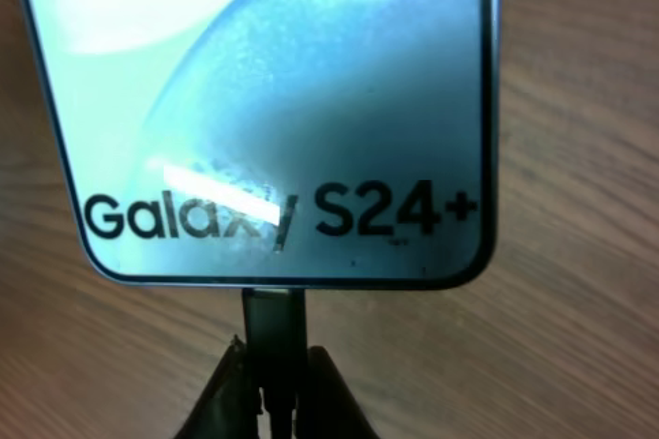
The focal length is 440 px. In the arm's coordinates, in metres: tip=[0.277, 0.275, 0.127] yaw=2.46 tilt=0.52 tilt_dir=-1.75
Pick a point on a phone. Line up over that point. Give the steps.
Phone: at (272, 89)
Spot straight below the gripper: (289, 367)
Offset right in the picture ≈ 0.005 m (measured parallel to the ground, though from here the point appears left of the landing spot)
Offset up in the picture ≈ 0.053 m
Picture right, in the arm's axes = (cos(yaw), sin(yaw)) = (cos(2.46), sin(2.46)) = (-0.777, 0.630)
Picture up, in the arm's axes = (-sin(yaw), cos(yaw)) = (-0.630, -0.777)
Move = offset right × picture right + offset up × picture up = 0.005 × (-0.777, 0.630) + 0.053 × (-0.630, -0.777) = (-0.037, -0.038) m
New position = tip + move = (0.277, 0.275) + (-0.037, -0.038) = (0.240, 0.237) m
Length of the move = √((-0.037)² + (-0.038)²) = 0.053 m
Lined up before moving (within 0.02 m)? 0.053 ≥ 0.02, so no
